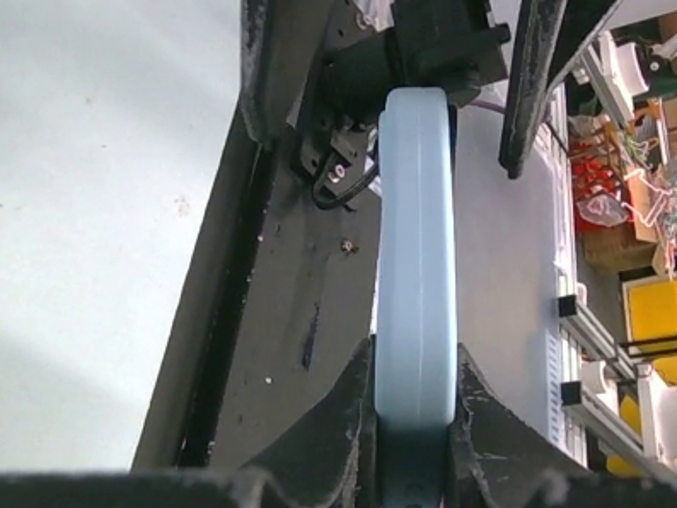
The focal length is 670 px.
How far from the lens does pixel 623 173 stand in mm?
3742

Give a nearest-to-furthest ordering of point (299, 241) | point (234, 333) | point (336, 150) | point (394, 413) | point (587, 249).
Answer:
point (394, 413), point (234, 333), point (299, 241), point (336, 150), point (587, 249)

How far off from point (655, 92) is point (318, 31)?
1466mm

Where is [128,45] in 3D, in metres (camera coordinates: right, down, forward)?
(-0.116, -0.117, 0.393)

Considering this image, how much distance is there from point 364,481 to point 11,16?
0.332 metres

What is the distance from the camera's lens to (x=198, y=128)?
42.1 centimetres

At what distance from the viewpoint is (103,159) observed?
14.17 inches

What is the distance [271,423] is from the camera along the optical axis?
40.2 cm

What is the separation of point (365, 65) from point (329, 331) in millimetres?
200

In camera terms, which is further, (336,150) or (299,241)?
(336,150)

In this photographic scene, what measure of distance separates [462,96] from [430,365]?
389mm

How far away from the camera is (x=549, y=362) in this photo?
0.793 metres

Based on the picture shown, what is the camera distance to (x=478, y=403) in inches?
3.90

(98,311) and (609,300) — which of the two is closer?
(98,311)

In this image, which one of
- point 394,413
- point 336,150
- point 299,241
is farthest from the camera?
point 336,150

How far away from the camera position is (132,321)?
349mm

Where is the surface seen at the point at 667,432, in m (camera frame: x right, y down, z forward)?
(0.510, 0.277, 0.971)

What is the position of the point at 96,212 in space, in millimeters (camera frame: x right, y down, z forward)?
(-119, -21, 349)

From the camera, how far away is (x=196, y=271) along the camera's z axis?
39.3 centimetres

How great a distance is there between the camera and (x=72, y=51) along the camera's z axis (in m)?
0.362

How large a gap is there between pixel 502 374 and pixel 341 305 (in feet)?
0.890

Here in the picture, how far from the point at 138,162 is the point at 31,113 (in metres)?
0.059
